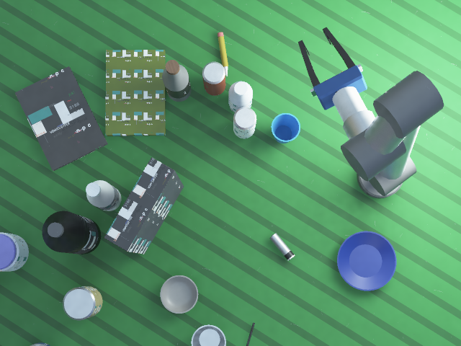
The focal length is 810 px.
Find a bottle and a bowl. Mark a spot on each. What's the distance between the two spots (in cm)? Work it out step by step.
Bottle: pixel (240, 96), depth ≈ 184.0 cm
Bowl: pixel (178, 294), depth ≈ 192.6 cm
Offset across the image ≈ 48.6 cm
Depth offset = 192.6 - 184.0 = 8.6 cm
Distance = √(offset across the image² + depth offset²) = √(48.6² + 8.6²) = 49.4 cm
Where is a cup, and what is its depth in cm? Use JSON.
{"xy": [285, 127], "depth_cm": 197.3}
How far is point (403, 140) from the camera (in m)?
1.517
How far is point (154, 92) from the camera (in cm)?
197.3
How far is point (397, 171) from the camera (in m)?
1.736
